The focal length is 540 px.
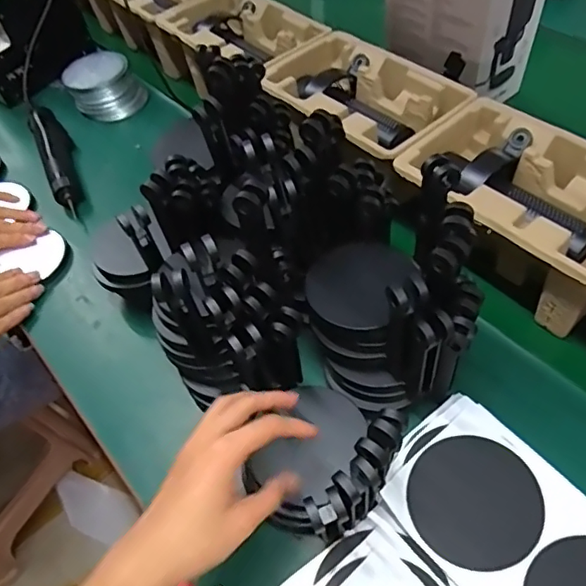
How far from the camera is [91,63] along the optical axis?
802mm

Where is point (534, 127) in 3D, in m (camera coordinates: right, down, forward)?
(0.241, -0.165, 0.542)

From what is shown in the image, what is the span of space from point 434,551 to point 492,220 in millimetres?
277

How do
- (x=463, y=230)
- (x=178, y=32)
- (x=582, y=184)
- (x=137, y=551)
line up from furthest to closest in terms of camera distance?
(x=178, y=32) → (x=582, y=184) → (x=463, y=230) → (x=137, y=551)

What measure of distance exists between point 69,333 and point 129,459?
0.538 feet

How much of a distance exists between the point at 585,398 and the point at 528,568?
151 millimetres

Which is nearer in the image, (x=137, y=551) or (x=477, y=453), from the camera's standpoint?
(x=137, y=551)

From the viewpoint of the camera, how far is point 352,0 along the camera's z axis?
1.377 metres

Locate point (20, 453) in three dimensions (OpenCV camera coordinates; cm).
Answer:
(-64.3, 37.9, 128.0)

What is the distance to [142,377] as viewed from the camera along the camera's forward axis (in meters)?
0.550

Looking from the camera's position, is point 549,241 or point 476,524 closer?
point 476,524

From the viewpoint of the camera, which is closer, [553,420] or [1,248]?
[553,420]

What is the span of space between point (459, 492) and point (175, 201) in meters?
0.341

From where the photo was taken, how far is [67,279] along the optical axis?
2.060 feet

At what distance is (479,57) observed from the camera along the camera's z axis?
0.652m

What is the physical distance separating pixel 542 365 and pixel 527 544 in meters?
0.149

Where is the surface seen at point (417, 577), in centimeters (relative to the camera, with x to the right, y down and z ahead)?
(8.7, 19.9, 38.1)

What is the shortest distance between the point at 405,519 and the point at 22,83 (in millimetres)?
818

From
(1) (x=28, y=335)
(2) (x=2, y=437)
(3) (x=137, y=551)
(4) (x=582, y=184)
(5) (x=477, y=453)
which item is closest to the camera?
(3) (x=137, y=551)

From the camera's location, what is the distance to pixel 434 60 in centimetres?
69.2

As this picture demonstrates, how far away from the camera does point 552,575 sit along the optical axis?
0.367 metres

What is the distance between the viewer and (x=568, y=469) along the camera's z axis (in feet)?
1.465

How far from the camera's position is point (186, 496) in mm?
340
